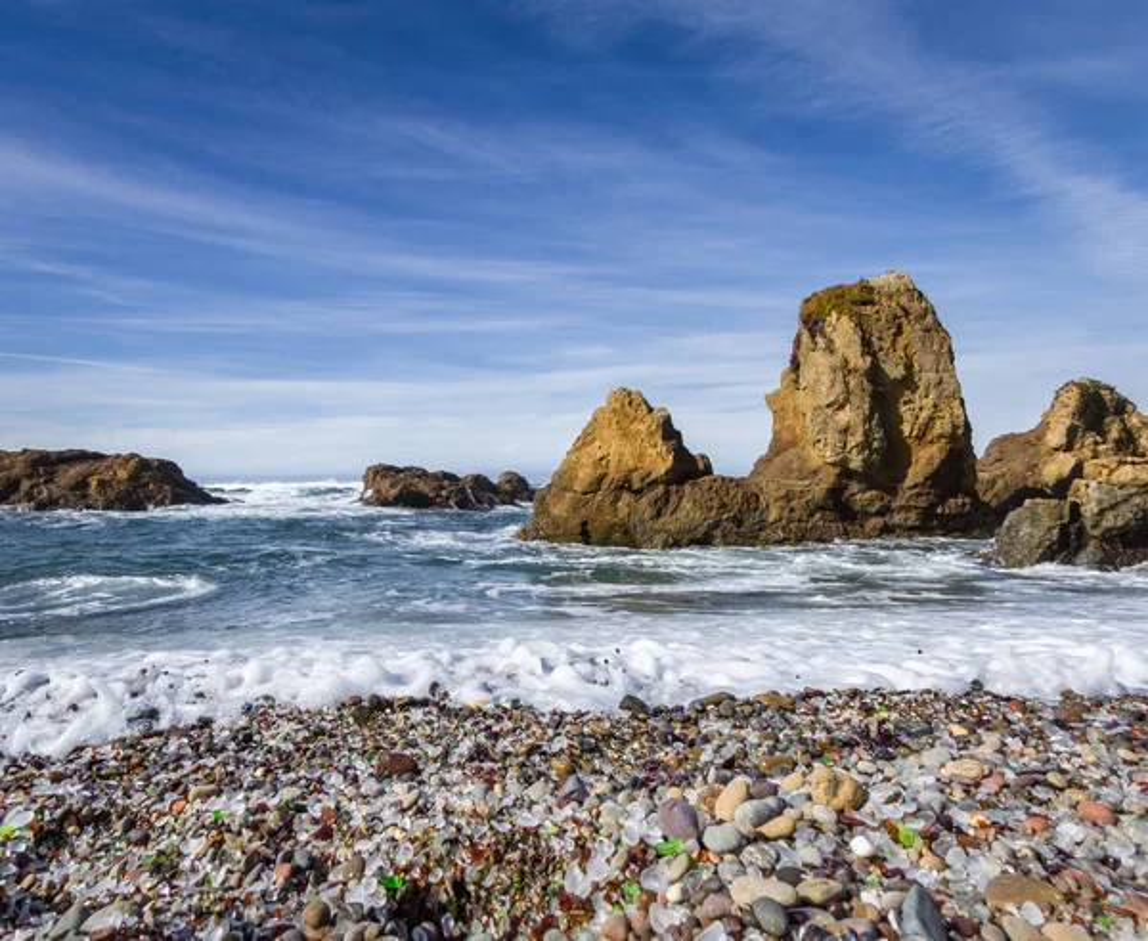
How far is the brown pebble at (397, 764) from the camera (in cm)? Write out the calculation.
Edges: (375, 766), (418, 766)
Actual size ≈ 27.8 cm
Apparent size = 418 − 375 = 43 px
Focal length ≈ 690 px
Distance from the camera = focal length × actual size / apparent size = 690 × 27.8 / 43 = 446.1 cm
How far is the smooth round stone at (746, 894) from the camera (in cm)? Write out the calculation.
Edges: (729, 892), (763, 892)
Actual size ≈ 16.1 cm
Apparent size = 763 − 729 = 34 px
Distance from the camera = focal length × actual size / apparent size = 690 × 16.1 / 34 = 326.7 cm
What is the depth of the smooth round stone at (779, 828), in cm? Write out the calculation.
Edges: (758, 833), (794, 818)
Actual size ≈ 20.9 cm
Apparent size = √((794 − 758)² + (833 − 818)²) = 39 px
Distance from the camera = focal length × actual size / apparent size = 690 × 20.9 / 39 = 369.8 cm
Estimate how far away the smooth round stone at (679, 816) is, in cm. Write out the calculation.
Edges: (658, 819), (699, 819)
Actual size ≈ 22.0 cm
Apparent size = 699 − 658 = 41 px
Distance from the camera = focal length × actual size / apparent size = 690 × 22.0 / 41 = 370.2 cm
